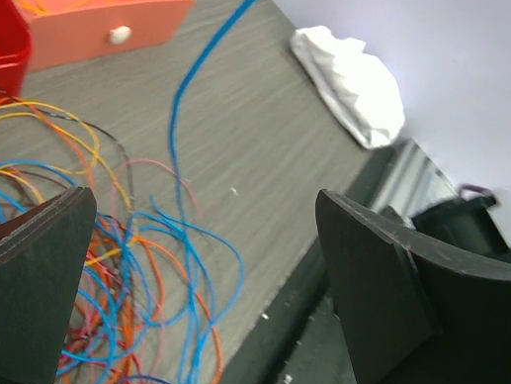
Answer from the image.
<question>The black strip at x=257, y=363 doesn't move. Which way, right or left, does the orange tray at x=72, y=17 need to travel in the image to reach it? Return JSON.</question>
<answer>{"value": "right"}</answer>
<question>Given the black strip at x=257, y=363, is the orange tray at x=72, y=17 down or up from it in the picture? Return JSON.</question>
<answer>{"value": "up"}</answer>
